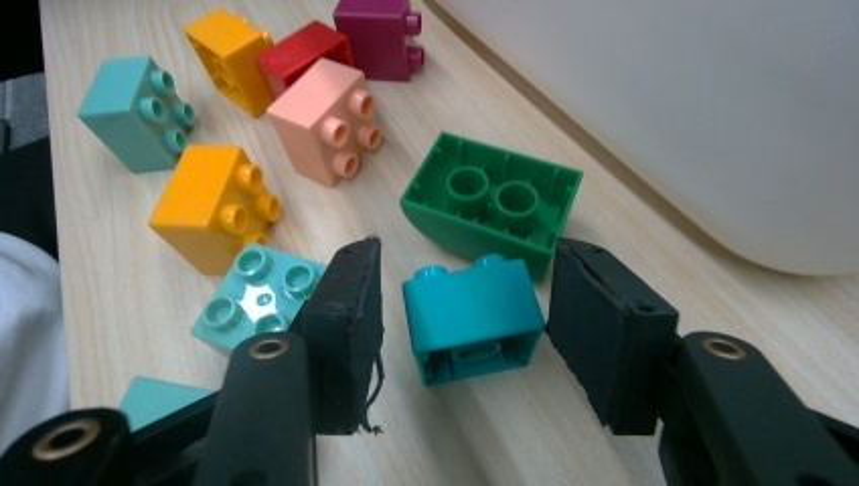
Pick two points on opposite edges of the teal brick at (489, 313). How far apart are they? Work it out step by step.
Real size ≈ 2.7 cm
Opposite edges: (410, 330), (537, 304)
Size in the image = √((537 − 410)² + (330 − 304)²) = 130 px
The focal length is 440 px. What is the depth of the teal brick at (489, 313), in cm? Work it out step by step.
Distance = focal length × real size ÷ size in the image = 440 × 2.7 ÷ 130 = 9.1 cm
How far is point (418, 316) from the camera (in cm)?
9.4
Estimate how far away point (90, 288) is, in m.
0.15
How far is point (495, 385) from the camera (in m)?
0.13
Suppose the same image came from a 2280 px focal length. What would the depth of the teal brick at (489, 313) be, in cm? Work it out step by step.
Distance = focal length × real size ÷ size in the image = 2280 × 2.7 ÷ 130 = 47.4 cm
